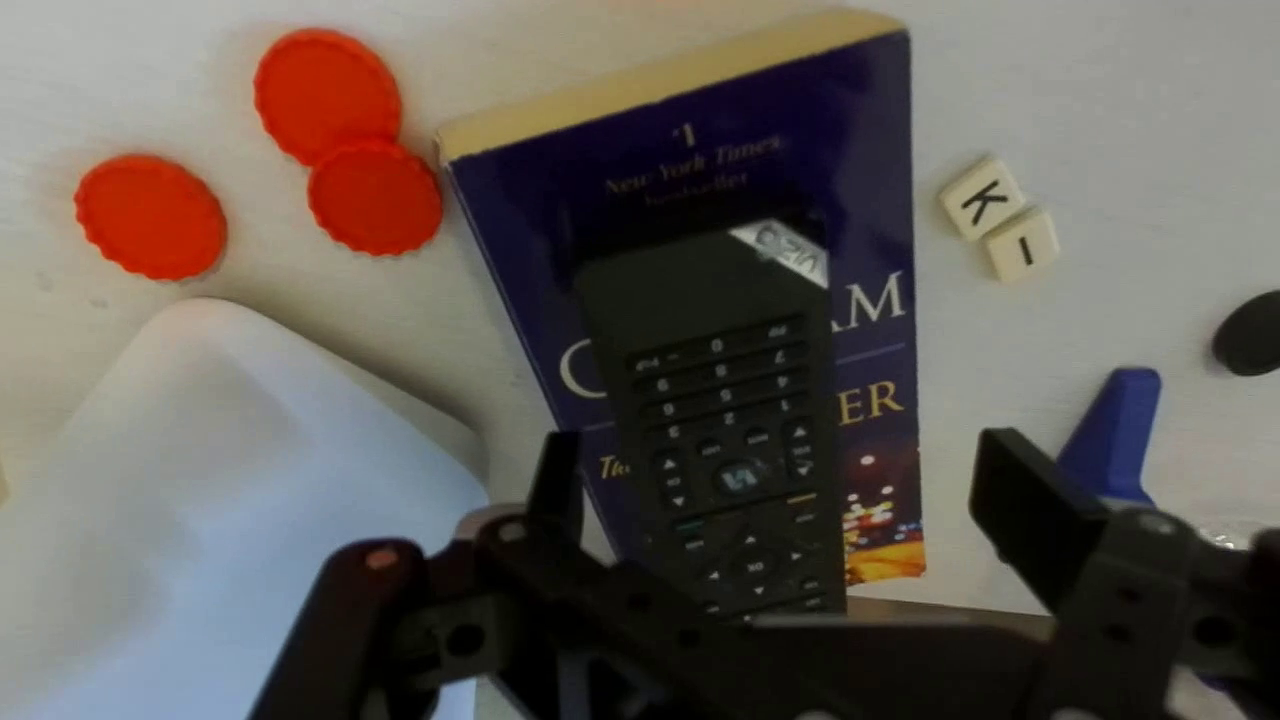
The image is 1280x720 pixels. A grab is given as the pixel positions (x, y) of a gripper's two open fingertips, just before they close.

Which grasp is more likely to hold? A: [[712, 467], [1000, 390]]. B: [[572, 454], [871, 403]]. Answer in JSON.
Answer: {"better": "B", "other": "finger_hits_object"}

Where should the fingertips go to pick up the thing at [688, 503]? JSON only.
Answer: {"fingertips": [[586, 450], [857, 391]]}

